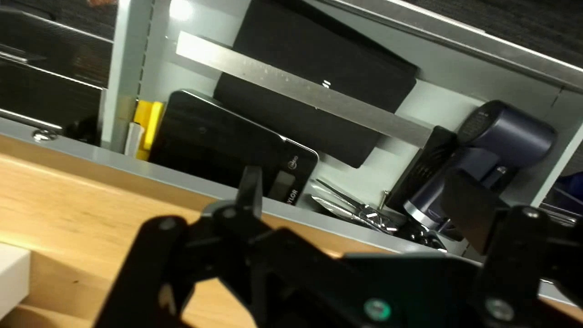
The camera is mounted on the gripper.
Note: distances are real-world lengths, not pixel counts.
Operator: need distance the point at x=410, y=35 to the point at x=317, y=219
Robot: 24.1 cm
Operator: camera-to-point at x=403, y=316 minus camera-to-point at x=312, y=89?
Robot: -33.6 cm
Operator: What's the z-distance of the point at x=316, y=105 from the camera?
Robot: 41.5 cm
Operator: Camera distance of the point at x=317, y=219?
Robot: 38.4 cm
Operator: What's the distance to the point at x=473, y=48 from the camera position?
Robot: 36.4 cm
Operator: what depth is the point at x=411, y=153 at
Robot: 45.7 cm
